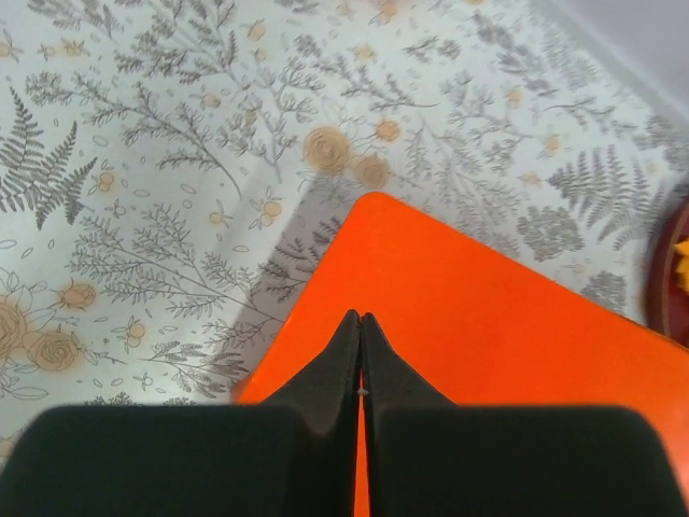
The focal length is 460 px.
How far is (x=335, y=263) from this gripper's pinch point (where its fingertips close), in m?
0.12

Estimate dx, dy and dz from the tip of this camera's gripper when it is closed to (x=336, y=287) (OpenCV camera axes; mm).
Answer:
(-10, -4, 114)

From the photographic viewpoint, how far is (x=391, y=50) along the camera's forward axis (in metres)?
0.40

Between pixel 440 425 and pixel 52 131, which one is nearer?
pixel 440 425

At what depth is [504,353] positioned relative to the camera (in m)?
0.25

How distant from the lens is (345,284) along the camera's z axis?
0.862 ft

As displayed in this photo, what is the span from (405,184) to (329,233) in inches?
3.07

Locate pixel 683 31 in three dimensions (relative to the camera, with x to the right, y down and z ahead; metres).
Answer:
(0.313, -0.210, 0.409)

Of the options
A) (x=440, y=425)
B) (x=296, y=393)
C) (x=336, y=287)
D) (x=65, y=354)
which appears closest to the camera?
(x=440, y=425)

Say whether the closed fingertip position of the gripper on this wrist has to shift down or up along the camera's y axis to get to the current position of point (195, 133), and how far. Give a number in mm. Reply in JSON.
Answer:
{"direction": "up", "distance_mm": 114}

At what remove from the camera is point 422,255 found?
0.858 feet

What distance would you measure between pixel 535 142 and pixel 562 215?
74 millimetres

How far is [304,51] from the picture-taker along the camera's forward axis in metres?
0.38

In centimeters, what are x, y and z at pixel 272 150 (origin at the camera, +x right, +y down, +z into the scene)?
(-5.5, -8.4, 36.5)

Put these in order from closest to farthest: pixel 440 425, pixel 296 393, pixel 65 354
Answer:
pixel 440 425 → pixel 296 393 → pixel 65 354

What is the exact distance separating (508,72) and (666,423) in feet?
1.07

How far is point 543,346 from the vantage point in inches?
9.73

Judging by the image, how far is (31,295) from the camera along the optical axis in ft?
1.05

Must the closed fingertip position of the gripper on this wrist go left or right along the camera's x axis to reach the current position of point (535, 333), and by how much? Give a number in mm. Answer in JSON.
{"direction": "right", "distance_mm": 99}

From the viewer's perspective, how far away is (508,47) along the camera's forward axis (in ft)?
1.39

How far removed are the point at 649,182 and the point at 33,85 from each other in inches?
21.47

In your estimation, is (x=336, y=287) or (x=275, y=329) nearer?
(x=336, y=287)

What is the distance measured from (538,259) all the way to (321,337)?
0.25 m

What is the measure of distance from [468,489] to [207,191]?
13.60 inches

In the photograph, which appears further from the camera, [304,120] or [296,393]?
[304,120]

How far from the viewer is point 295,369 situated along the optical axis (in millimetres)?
259

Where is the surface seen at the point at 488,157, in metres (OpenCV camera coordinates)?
(0.130, -0.091, 0.412)
